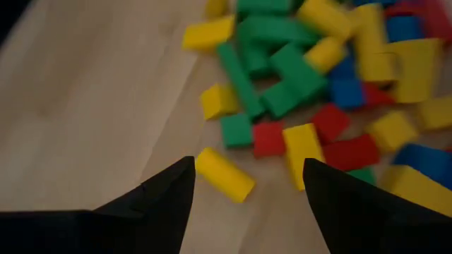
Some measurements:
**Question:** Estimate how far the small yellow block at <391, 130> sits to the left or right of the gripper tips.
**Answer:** 14.8 centimeters to the right

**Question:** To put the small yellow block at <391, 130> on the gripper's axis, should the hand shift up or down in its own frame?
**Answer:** Down

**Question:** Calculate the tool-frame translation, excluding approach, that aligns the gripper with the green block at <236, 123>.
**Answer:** 0.3 centimeters to the left / 2.1 centimeters down

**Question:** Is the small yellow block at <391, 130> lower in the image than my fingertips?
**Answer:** No

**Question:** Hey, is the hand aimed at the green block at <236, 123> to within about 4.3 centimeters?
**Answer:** Yes

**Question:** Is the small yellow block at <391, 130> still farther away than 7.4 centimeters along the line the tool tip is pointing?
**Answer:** Yes

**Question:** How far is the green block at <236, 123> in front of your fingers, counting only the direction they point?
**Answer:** 12.2 centimeters

